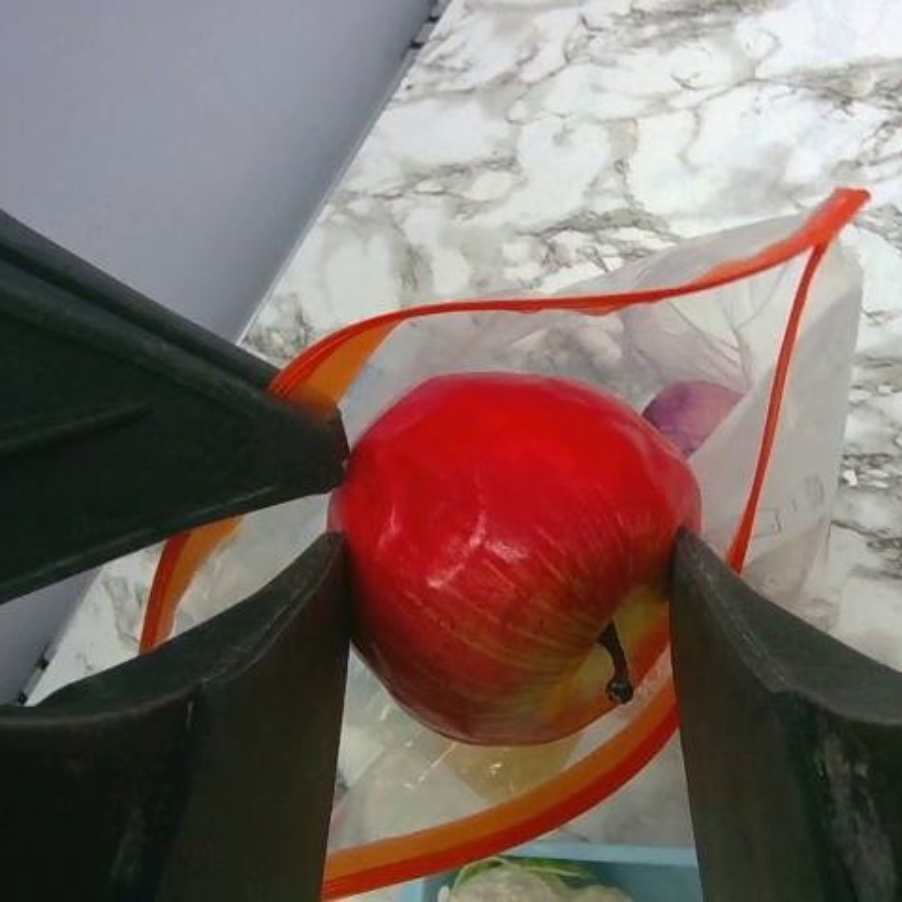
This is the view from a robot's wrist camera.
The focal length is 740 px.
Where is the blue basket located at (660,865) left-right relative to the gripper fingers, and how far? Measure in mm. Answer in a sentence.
Measured left/right from the fingertips, the blue basket located at (660,865) sits 43 millimeters right.
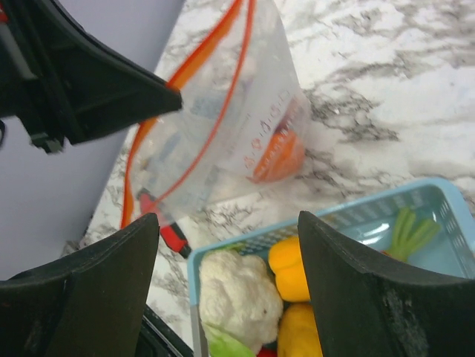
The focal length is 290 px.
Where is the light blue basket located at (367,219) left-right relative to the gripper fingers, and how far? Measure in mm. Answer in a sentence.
Measured left/right from the fingertips, the light blue basket located at (367,219) sits 145 millimeters right.
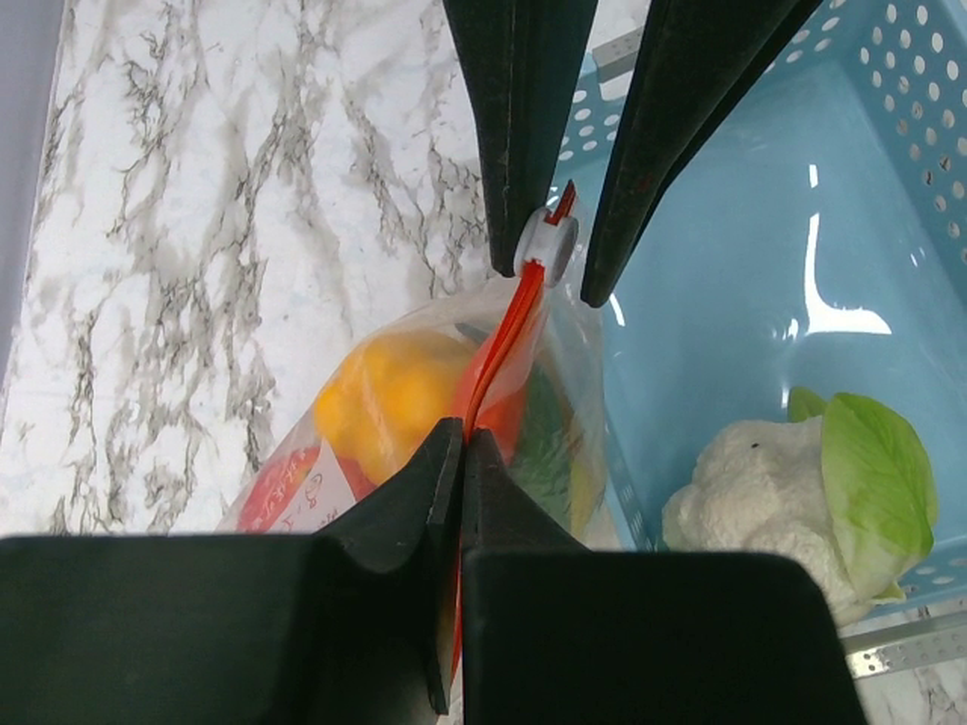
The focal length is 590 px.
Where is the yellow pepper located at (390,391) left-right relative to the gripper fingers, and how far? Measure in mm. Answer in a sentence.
Measured left/right from the fingertips, the yellow pepper located at (390,391) sits 31 millimeters left.
